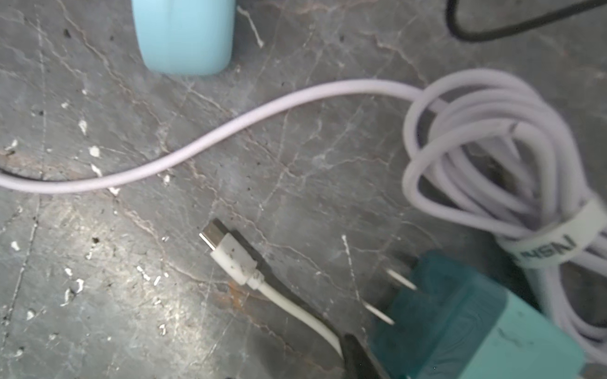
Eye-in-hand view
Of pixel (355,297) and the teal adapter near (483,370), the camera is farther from pixel (355,297).
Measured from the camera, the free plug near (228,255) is 0.110 m away.
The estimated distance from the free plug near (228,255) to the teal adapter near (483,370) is 0.088 m.
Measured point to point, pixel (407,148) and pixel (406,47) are 0.037 m apart.
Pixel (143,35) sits 0.084 m from the camera.
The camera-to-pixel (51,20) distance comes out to 0.092 m.
